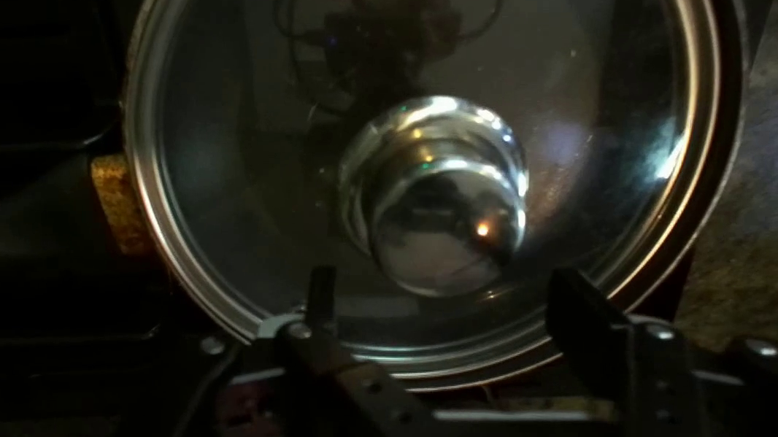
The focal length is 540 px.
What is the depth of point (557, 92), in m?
0.18
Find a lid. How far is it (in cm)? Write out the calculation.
Position in the image: (430, 133)
Endpoints: (137, 178), (722, 178)
Size in pixels = 722 - 137 = 585 px
Physical size ≈ 19.7 cm
Depth = focal length × physical size / size in pixels = 540 × 19.7 / 585 = 18.2 cm
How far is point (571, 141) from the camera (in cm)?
19.0
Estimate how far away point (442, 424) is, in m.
0.08
